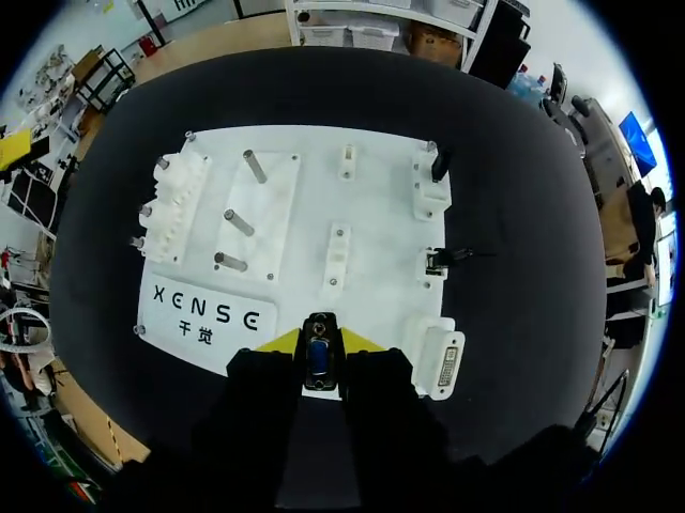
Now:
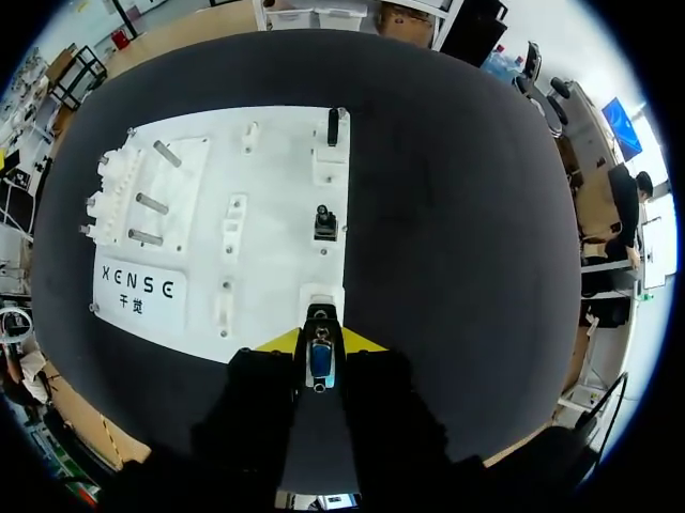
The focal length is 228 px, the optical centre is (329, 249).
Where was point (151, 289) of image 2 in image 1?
[227, 318]
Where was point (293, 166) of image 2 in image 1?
[395, 198]
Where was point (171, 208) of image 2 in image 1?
[258, 230]
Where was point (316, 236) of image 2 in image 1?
[426, 271]
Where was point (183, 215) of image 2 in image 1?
[273, 239]
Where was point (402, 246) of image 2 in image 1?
[485, 279]
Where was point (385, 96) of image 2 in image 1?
[460, 132]
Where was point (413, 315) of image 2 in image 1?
[490, 341]
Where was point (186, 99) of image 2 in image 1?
[256, 110]
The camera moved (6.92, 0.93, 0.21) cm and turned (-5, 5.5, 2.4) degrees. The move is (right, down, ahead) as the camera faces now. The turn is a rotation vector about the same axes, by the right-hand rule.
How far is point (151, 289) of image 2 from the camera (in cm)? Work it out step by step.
Same point in image 1: (227, 318)
Lens distortion: too large to triangulate
Depth ≈ 16.4 cm
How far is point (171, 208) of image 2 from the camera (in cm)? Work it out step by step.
Same point in image 1: (258, 230)
Lens distortion: too large to triangulate
Depth ≈ 17.3 cm
